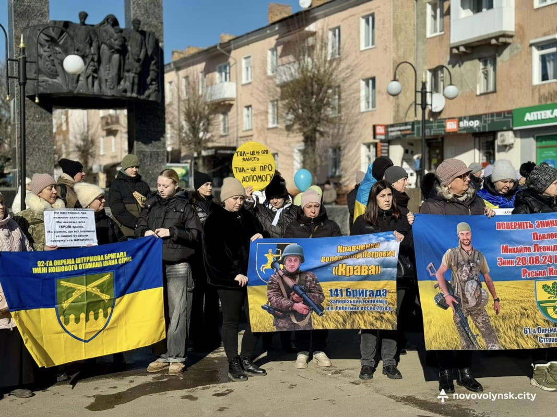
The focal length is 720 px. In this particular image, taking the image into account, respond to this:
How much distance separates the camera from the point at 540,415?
5613mm

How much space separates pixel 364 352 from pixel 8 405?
324 cm

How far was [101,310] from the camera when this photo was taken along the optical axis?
22.5ft

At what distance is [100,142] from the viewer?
67.0 metres

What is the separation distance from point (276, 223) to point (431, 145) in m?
26.7

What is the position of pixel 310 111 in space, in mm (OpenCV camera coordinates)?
(1597, -4802, 35750)

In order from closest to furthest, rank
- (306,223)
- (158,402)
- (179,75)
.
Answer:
(158,402) → (306,223) → (179,75)

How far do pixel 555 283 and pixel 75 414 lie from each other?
169 inches

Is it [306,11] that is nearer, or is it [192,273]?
[192,273]

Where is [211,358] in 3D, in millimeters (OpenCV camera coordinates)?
(-736, 1641, 7926)

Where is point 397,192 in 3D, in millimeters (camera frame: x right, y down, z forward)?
(1200, -166, 7309)

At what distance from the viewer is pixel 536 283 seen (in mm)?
6516

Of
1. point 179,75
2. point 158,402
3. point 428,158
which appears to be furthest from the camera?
point 179,75

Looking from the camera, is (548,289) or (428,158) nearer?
(548,289)

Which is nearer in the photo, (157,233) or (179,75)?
(157,233)

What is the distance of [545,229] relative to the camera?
6.52 metres

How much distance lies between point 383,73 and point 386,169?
94.8 feet

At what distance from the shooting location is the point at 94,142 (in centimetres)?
6050

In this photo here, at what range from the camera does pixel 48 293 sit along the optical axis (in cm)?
651

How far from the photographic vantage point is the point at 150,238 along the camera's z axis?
7102 millimetres

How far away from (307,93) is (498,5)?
10.1m

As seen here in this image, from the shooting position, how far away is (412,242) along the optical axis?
6.86 m

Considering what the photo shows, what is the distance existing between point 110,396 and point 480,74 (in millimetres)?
27731
